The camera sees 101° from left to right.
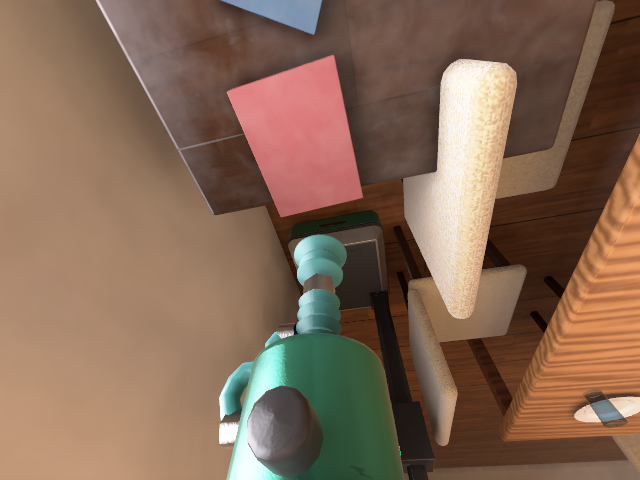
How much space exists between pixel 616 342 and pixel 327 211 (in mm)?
1173

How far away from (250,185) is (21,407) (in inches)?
17.09

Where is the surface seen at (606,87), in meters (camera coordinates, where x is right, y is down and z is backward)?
(1.160, -0.618, -1.063)

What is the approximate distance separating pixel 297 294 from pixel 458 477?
15.795 ft

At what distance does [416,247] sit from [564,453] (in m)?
4.775

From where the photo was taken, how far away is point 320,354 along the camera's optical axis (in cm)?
6.4

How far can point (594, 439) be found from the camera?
3.431 metres

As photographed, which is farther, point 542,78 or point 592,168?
point 592,168

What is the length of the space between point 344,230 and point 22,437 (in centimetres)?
110.5

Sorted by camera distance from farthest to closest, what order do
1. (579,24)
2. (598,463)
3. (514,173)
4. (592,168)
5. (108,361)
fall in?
(598,463)
(592,168)
(514,173)
(108,361)
(579,24)

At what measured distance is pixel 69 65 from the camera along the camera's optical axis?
0.474 m

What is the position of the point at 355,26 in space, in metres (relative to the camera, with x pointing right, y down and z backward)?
(0.048, -0.288, -0.354)

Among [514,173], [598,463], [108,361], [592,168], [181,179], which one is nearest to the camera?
[108,361]

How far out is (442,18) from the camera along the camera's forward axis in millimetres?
348

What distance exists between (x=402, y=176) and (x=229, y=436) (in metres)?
0.478

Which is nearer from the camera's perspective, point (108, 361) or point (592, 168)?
point (108, 361)

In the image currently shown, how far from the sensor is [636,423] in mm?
1194

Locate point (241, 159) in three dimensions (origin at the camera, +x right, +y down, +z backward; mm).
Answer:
(-139, -143, -465)

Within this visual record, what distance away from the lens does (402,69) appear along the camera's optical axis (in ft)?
1.253

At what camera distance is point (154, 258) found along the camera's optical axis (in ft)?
1.942

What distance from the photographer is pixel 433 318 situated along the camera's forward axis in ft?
3.951

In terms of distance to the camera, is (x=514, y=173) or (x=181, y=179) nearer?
(x=181, y=179)

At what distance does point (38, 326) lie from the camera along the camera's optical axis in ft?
1.201
